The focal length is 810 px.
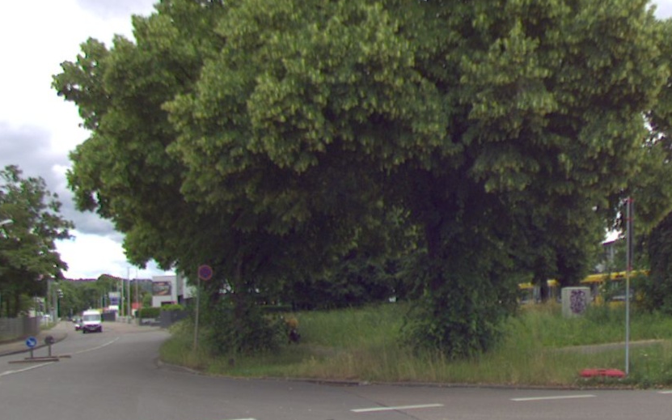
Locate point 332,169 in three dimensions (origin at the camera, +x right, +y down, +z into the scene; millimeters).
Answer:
(-44, -971, 20325)

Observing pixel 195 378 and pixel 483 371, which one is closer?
pixel 483 371

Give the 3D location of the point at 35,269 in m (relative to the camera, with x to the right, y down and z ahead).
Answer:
(-24.93, 4.88, 69.23)

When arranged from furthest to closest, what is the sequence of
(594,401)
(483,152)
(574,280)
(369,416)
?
1. (574,280)
2. (483,152)
3. (594,401)
4. (369,416)

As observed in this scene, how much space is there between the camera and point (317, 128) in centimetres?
1449

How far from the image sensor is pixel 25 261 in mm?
69385

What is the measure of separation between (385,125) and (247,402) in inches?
232

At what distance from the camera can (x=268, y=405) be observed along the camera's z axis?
13.6 metres

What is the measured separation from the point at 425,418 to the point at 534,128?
6750 mm

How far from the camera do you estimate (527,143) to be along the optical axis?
16155mm

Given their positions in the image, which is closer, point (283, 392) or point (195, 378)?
point (283, 392)

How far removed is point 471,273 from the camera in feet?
61.7

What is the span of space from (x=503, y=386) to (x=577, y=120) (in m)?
5.28

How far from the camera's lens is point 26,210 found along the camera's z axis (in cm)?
7365

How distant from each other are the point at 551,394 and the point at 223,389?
7.34 meters

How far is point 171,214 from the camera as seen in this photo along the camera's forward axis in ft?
103

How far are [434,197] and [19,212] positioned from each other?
6061 centimetres

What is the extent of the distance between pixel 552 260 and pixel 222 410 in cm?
2592

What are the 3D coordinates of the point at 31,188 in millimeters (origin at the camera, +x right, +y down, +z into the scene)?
(-26838, -1760, 74512)

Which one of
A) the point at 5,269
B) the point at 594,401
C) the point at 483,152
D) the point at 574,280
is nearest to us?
the point at 594,401

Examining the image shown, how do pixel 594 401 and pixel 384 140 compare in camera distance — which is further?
pixel 384 140

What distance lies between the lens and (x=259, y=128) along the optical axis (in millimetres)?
14511

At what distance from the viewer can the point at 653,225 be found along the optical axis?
19294 mm
